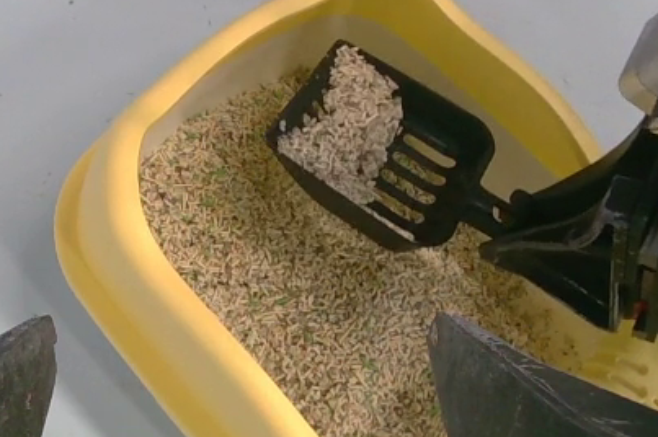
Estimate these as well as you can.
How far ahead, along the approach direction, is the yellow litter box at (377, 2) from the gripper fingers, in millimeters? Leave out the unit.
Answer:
267
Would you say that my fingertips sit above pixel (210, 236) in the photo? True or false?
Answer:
false
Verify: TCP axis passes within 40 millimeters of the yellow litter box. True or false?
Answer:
false
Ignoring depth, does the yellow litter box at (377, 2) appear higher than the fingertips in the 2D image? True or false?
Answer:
true
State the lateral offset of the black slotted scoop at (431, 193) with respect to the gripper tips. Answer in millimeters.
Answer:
107 right
